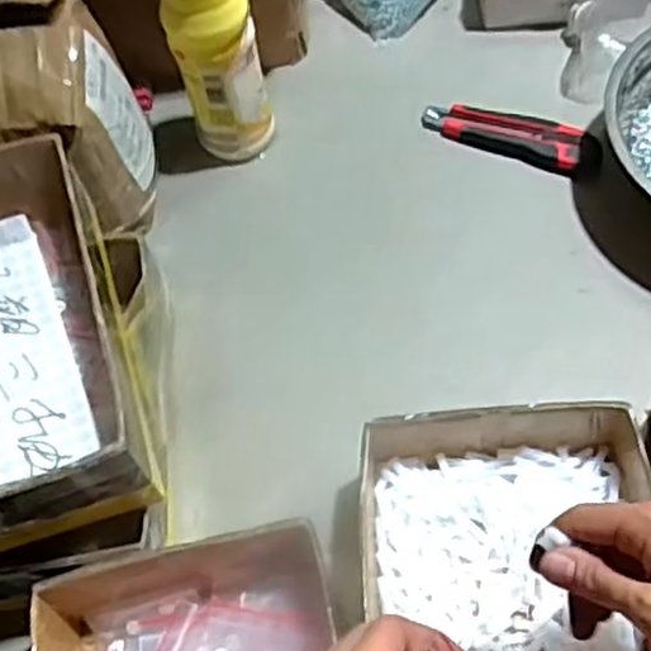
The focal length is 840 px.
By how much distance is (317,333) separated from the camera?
27.16 inches

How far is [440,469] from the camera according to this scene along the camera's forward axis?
21.95 inches

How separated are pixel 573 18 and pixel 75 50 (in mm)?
439

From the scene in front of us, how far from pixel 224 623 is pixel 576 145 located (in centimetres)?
47.5

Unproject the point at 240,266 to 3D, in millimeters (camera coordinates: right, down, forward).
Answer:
(-70, -47, 725)

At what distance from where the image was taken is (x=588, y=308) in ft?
2.114

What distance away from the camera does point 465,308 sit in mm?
677

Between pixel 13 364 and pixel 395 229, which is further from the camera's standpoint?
pixel 395 229

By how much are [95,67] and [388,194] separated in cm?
24.9

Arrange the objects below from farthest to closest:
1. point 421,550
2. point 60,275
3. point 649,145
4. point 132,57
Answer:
point 132,57, point 649,145, point 60,275, point 421,550

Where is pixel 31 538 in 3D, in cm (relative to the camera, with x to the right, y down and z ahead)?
(-17.2, 12.6, 49.7)

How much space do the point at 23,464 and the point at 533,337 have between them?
376 millimetres

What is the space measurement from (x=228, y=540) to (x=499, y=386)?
0.818 ft

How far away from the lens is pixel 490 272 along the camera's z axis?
689mm

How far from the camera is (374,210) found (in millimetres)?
739

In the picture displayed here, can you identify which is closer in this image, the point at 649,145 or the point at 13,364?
the point at 13,364

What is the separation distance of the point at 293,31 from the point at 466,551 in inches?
19.61

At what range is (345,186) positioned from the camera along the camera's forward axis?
754 millimetres

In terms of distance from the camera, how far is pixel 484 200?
718mm

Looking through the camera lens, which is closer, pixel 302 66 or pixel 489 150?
pixel 489 150

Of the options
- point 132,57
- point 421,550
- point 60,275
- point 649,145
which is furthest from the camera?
point 132,57

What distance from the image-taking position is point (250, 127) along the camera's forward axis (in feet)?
2.409

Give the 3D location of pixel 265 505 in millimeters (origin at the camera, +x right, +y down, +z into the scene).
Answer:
(-43, 130, 598)
